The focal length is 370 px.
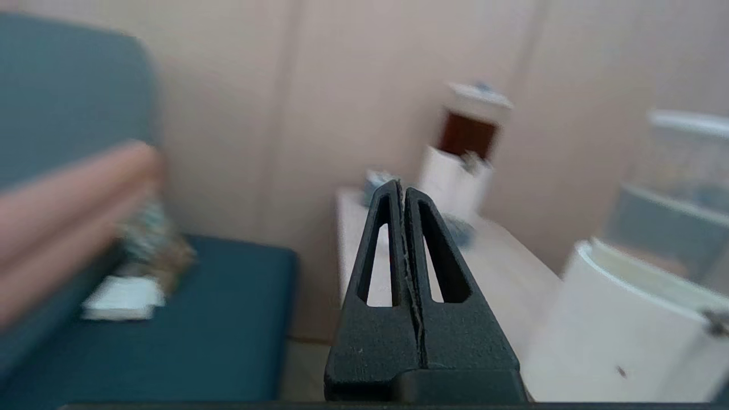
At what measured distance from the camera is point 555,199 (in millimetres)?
1606

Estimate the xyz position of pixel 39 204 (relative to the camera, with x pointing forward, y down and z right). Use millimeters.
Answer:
(685, -12, -608)

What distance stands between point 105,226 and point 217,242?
0.52 m

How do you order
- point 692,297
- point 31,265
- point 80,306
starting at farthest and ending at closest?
point 80,306 → point 31,265 → point 692,297

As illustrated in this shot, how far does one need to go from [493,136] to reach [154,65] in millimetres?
1154

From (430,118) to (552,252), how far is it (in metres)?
0.88

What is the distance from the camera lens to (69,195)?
0.76 meters

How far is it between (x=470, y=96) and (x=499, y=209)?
1.882ft

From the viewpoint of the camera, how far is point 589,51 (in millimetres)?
1380

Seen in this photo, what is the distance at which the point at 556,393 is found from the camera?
0.51 m

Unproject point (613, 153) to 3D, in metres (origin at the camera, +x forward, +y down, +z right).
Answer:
(1.555, -0.241, 1.050)

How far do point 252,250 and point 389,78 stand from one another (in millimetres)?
816

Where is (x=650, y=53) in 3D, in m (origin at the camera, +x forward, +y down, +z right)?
(1.410, -0.604, 1.097)

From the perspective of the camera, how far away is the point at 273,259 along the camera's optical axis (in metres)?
1.37

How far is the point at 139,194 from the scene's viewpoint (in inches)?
41.57

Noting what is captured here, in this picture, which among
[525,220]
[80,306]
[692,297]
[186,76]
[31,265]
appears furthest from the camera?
[525,220]

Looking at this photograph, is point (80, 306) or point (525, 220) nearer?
point (80, 306)

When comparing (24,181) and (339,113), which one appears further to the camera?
(339,113)

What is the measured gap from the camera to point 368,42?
1291mm

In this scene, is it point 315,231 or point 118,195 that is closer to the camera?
point 118,195

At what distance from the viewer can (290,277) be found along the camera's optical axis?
4.335 feet

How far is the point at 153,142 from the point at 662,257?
52.34 inches

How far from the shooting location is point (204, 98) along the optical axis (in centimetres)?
129.0
